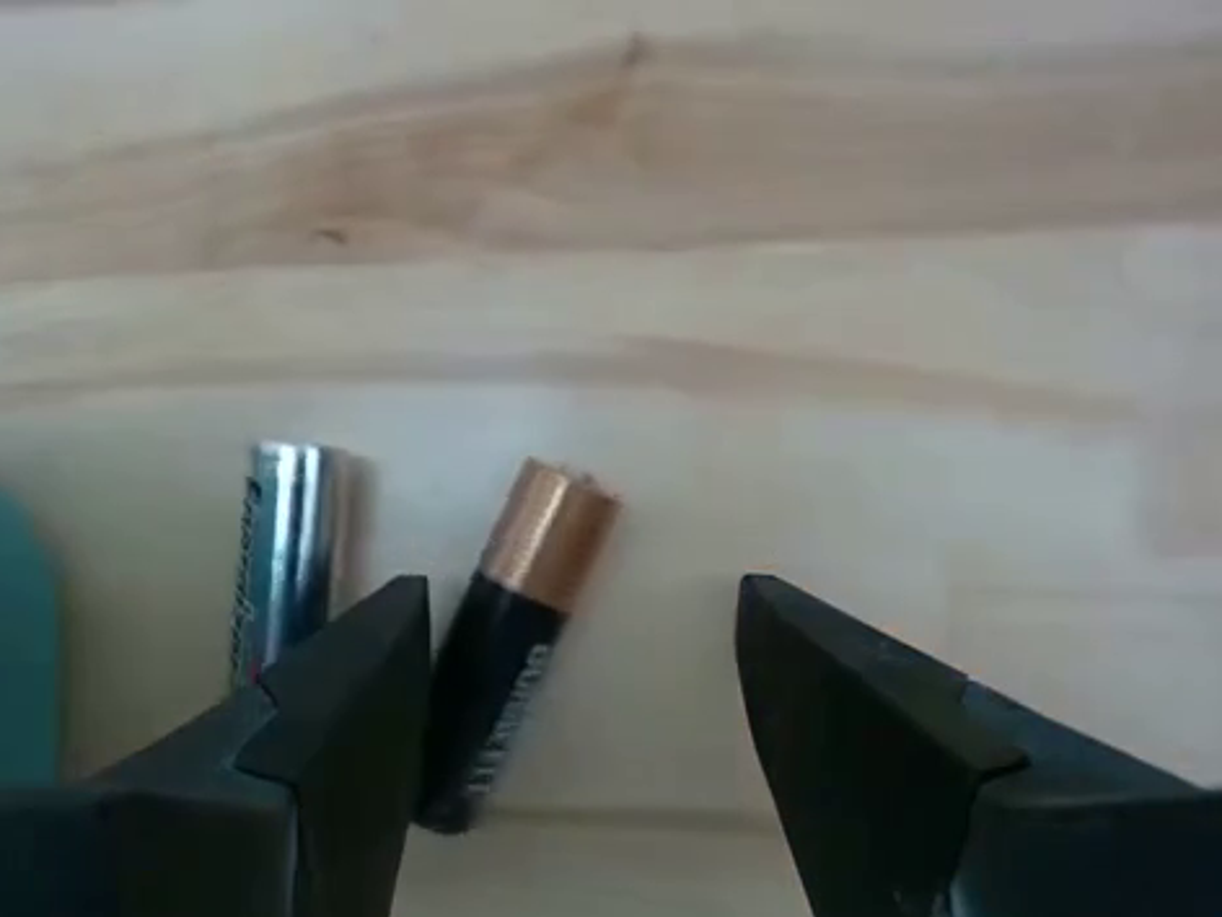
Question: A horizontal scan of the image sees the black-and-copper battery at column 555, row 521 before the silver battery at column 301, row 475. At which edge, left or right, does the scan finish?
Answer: Left.

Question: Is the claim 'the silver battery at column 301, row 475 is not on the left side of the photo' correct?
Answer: No.

